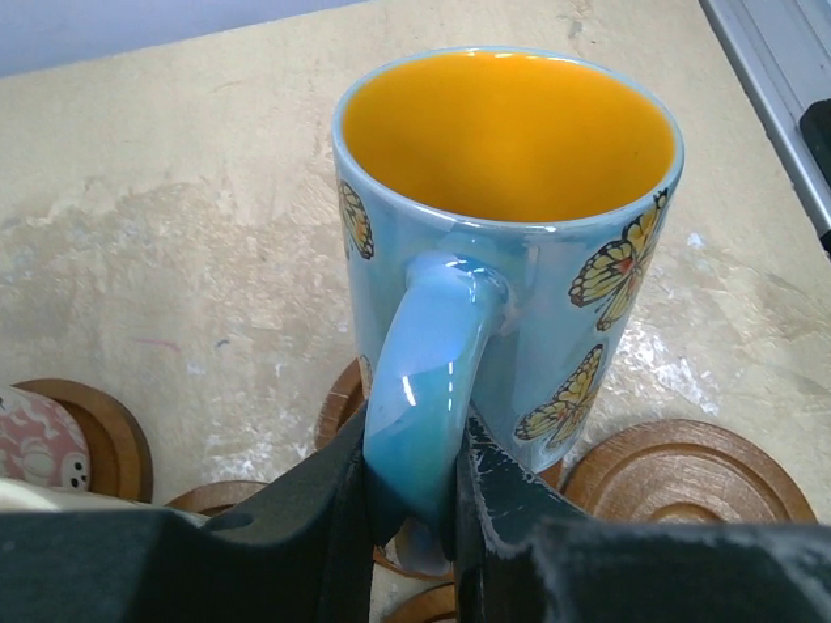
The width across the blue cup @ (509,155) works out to 7.2 cm.
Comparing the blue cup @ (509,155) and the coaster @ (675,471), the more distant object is the coaster.
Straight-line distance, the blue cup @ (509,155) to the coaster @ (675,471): 15.4 cm.
